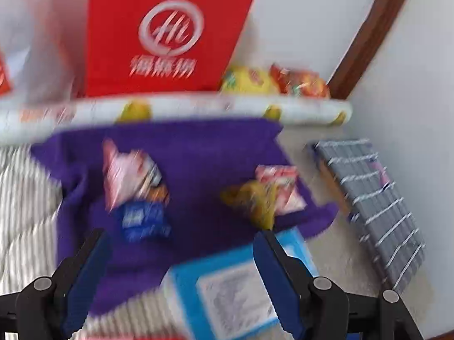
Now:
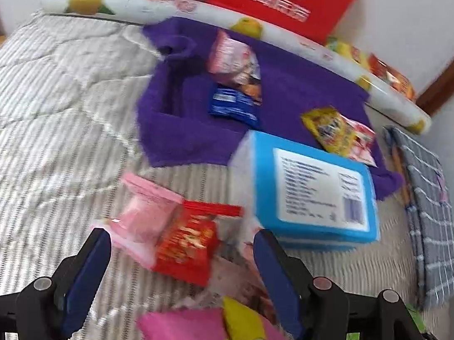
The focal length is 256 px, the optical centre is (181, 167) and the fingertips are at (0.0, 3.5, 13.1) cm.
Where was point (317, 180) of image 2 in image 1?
[244, 288]
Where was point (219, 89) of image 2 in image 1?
[126, 210]
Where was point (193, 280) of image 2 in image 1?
out of view
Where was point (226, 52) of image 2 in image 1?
[121, 176]
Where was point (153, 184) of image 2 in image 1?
[105, 338]
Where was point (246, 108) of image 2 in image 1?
[158, 220]
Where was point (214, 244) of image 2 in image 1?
out of view
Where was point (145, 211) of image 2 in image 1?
out of view
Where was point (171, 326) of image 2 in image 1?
out of view
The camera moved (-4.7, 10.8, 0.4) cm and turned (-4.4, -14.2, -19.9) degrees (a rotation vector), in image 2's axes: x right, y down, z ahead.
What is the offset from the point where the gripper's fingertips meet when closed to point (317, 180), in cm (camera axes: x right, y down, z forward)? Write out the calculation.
Match in image 1: (244, 288)
Lens distortion: too large to triangulate
Depth by eye ≈ 20.3 cm
Right of the camera ≈ 11.9 cm
Down from the camera ≈ 1.2 cm
From the fingertips = (right, down, depth) - fingertips = (11.9, 1.2, 20.3) - (0.0, 3.5, 13.1) = (11.9, -2.3, 7.2) cm
If I closed now, would that point be between the fingertips? no
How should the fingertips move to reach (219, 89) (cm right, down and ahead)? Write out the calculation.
Match in image 1: (126, 210)
Lens distortion: small
With the camera's turn undone = (126, 210) rotated by (4.4, 14.2, 19.9) degrees = (182, 180)
Disparity in y = 180 - 89 = 91 px
Pixels from centre = 180 - 167 = 13 px
Depth = (focal length × move down - pixels from centre × move ahead) / disparity = (256 × 10.8 - 13 × 0.4) / 91 = (2764.8 - 5.2) / 91 = 2759.6 / 91 = 30.3 cm
Right of the camera ≈ 4.7 cm
Down from the camera ≈ -9.5 cm
From the fingertips = (right, down, depth) - fingertips = (4.7, -9.5, 30.3) - (0.0, 3.5, 13.1) = (4.7, -13.0, 17.2) cm
If I closed now, would that point be between the fingertips? no
